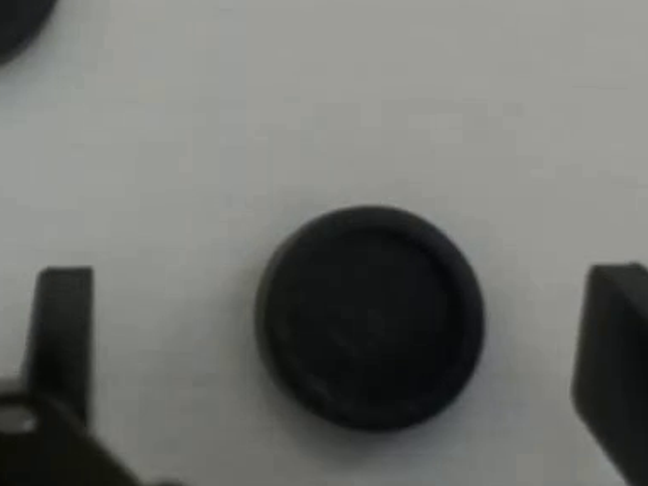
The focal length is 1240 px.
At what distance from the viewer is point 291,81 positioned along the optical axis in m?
0.180

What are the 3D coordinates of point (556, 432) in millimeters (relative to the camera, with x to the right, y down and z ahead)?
(32, 27, 185)

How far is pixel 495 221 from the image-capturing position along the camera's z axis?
0.185m

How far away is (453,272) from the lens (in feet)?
0.582

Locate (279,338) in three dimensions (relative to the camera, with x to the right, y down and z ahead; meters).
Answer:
(-0.006, 0.013, 0.170)

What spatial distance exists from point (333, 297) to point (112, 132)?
0.126 ft

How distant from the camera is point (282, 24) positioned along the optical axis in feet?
0.590

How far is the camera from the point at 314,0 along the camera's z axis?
0.182 metres

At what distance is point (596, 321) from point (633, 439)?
1.7cm

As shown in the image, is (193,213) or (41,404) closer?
(41,404)

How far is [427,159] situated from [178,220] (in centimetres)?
3.8

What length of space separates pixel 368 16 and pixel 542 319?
5.0 cm

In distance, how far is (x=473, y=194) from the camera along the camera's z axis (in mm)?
185

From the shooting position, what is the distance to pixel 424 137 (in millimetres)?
184

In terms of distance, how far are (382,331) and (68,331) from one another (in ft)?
0.172

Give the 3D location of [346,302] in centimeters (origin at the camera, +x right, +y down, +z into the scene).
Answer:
(0.3, 0.8, 17.4)

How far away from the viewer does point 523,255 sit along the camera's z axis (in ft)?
0.611

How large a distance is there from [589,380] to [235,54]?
0.065 meters

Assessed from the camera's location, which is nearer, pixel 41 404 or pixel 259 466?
pixel 41 404

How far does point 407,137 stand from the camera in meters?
0.183
